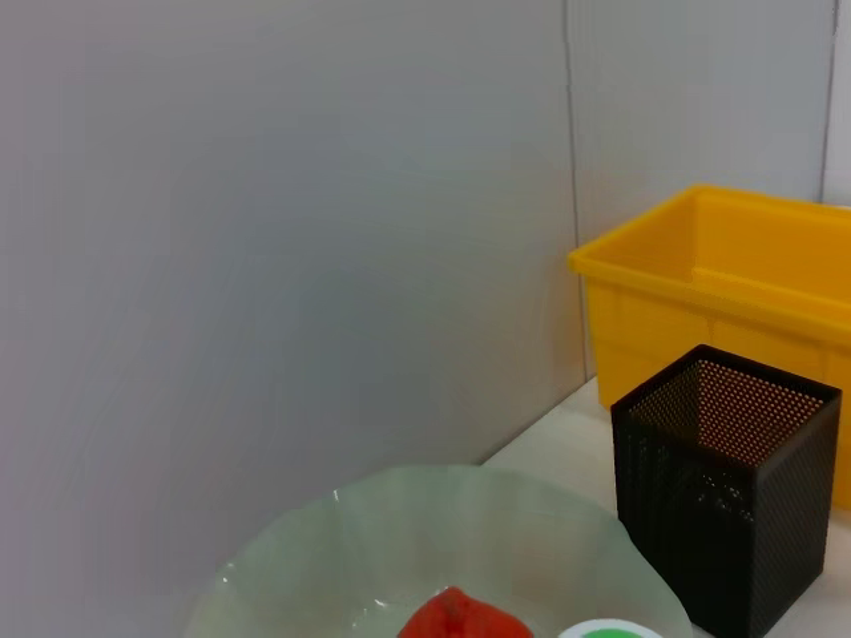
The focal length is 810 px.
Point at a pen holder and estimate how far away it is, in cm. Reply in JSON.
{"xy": [725, 493], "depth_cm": 33.9}
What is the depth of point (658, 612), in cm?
34.0
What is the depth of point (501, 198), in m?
0.475
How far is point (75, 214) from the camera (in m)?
0.306
